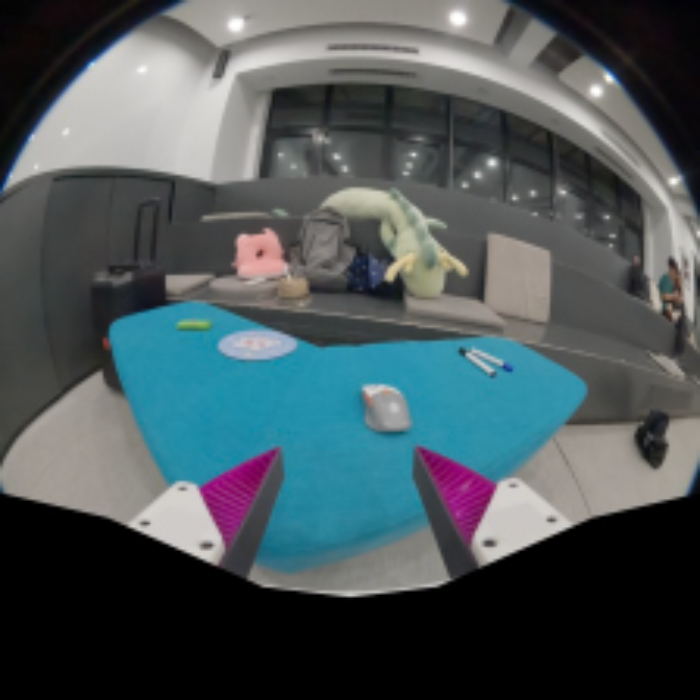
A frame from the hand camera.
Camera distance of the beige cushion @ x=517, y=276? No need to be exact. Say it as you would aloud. one hundred thirty-three centimetres
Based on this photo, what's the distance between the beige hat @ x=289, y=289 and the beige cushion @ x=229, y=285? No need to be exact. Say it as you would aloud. thirty-three centimetres
